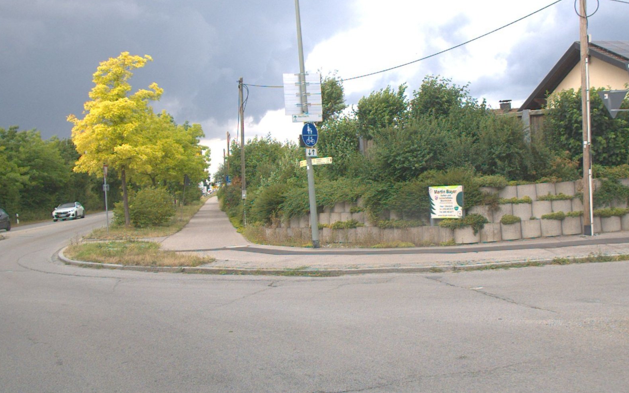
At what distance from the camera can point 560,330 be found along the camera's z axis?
6392 millimetres

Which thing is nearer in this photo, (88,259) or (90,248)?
(88,259)

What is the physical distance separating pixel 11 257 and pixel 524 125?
1501 cm

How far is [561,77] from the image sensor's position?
36.8 meters

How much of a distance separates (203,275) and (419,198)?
554cm

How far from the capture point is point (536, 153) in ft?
50.2

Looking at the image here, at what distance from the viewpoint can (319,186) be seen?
1934 cm

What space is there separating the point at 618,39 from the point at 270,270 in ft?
95.1

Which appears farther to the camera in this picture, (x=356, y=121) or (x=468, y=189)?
(x=356, y=121)

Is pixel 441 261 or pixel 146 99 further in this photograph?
pixel 146 99

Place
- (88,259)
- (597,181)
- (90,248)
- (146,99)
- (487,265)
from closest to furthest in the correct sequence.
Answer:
1. (487,265)
2. (597,181)
3. (88,259)
4. (90,248)
5. (146,99)

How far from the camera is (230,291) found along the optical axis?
34.3ft

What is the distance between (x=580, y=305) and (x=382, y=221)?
8997 millimetres

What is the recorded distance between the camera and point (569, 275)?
9.88 metres

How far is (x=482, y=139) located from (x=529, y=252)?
14.0 ft

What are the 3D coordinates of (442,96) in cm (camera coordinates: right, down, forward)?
(354, -264, 1770)

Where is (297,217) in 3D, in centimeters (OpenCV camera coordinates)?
(-51, 62, 1978)

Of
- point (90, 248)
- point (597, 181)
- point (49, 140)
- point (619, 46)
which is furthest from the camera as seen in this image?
point (49, 140)

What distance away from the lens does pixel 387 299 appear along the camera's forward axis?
8.73m

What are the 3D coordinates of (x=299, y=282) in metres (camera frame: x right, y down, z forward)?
(-0.26, 1.41, 11.22)

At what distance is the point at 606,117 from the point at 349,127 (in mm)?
8752

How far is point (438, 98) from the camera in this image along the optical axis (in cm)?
1754

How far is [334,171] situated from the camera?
69.8ft
